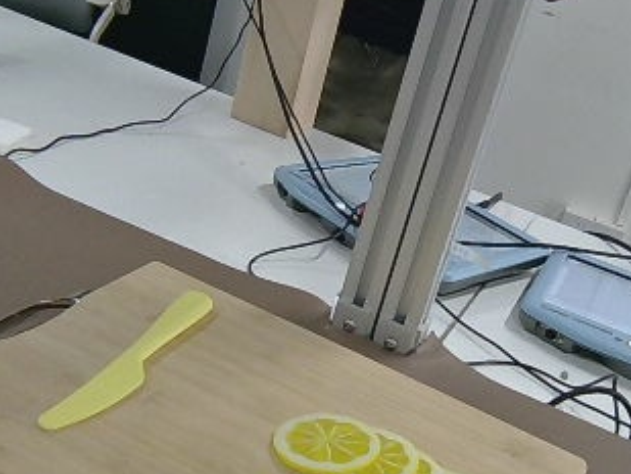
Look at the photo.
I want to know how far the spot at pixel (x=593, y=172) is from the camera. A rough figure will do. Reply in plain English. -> The camera is separated from the spot at pixel (x=593, y=172) by 251 cm.
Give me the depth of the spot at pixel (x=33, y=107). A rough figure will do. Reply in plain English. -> The range from the camera to the spot at pixel (x=33, y=107) is 124 cm.
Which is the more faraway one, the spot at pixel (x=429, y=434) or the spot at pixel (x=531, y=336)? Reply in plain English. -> Of the spot at pixel (x=429, y=434) and the spot at pixel (x=531, y=336), the more distant from the viewpoint is the spot at pixel (x=531, y=336).
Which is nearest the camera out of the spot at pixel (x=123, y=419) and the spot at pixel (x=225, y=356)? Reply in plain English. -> In the depth comparison of the spot at pixel (x=123, y=419) and the spot at pixel (x=225, y=356), the closer one is the spot at pixel (x=123, y=419).
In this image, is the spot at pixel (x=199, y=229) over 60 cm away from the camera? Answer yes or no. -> Yes
